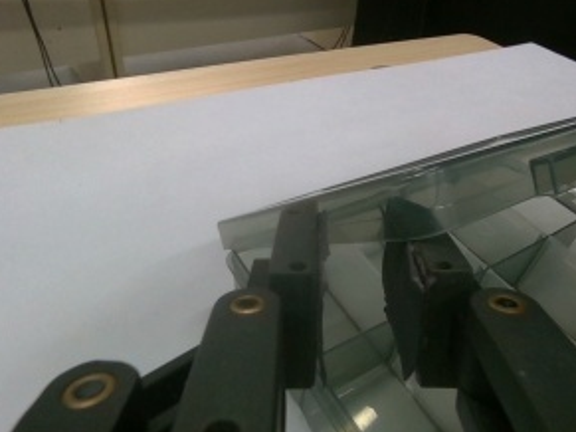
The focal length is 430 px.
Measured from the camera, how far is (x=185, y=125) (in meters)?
0.337

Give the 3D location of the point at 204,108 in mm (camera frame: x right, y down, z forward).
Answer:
(-69, -90, 361)

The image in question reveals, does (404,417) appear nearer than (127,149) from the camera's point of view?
Yes

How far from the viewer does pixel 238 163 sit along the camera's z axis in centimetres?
30.7

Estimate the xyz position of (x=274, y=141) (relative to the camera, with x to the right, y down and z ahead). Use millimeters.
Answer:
(-10, -57, 332)

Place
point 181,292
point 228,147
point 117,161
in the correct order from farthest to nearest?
point 228,147
point 117,161
point 181,292

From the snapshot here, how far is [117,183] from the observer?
11.00 inches

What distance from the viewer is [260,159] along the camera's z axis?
31.3cm

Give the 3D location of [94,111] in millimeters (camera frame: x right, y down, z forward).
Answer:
(-169, -91, 382)

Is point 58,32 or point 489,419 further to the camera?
point 58,32

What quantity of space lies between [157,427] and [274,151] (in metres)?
0.272

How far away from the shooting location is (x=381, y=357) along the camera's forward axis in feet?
0.625

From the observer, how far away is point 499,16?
3.417 feet

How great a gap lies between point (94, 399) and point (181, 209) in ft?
0.709

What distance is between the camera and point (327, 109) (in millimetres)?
378

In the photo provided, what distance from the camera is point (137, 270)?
0.752 ft

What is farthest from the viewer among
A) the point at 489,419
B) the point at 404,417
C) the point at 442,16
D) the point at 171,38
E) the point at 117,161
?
the point at 171,38

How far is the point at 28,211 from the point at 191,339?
0.429 feet

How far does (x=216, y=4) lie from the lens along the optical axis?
145.9 cm

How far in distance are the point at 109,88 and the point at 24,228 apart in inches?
8.59

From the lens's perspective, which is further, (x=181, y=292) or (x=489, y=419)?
(x=181, y=292)

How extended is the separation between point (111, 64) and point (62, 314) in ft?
4.467
